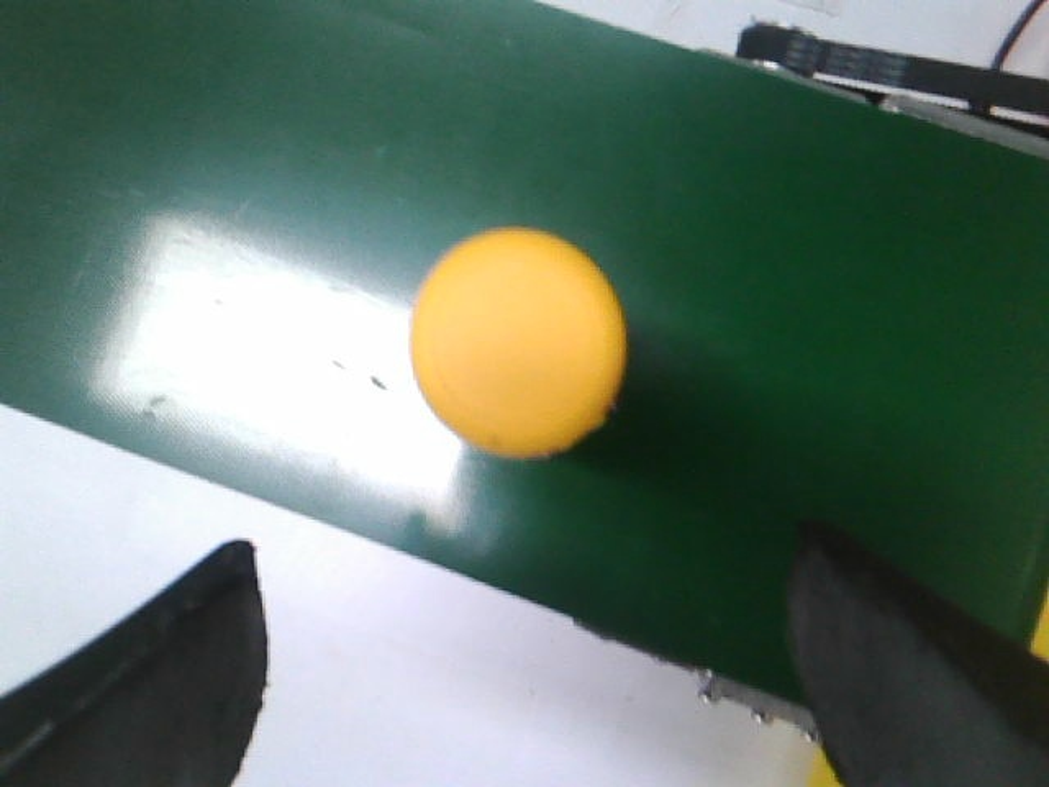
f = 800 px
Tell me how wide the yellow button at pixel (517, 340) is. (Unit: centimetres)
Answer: ~3 centimetres
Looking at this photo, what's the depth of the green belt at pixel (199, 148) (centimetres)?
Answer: ~22 centimetres
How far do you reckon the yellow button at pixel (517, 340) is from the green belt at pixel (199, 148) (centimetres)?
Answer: ~14 centimetres
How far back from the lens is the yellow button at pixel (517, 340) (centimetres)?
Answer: ~12 centimetres
